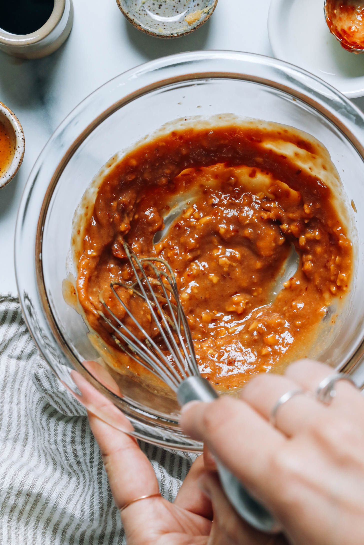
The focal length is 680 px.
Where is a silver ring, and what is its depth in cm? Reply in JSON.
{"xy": [329, 387], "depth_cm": 32.5}
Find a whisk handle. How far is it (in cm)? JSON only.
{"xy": [227, 477], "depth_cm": 34.2}
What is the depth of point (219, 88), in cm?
51.1
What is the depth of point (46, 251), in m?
0.489
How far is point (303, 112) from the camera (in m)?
0.504
